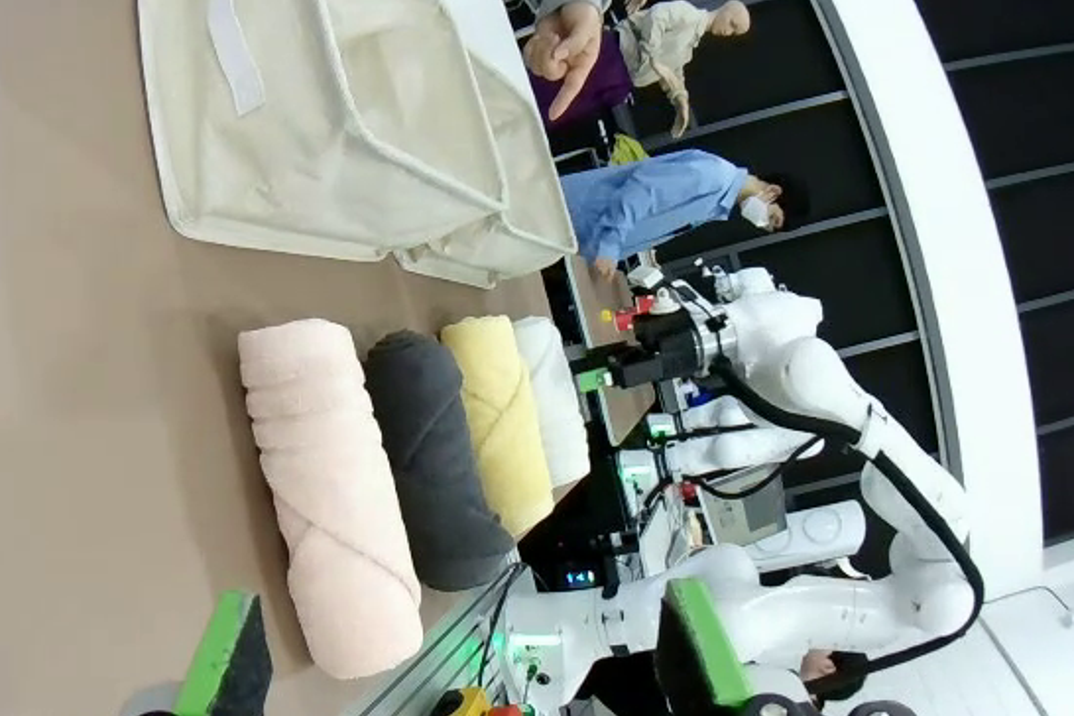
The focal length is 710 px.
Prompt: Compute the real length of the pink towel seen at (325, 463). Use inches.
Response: about 8.3 inches

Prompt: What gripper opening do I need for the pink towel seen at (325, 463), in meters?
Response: about 0.072 meters

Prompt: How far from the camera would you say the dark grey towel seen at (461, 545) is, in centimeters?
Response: about 54.0 centimeters

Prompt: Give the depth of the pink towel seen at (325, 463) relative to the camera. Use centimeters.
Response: about 40.1 centimeters

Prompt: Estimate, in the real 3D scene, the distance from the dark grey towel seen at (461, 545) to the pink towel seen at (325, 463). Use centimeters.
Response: about 17.6 centimeters

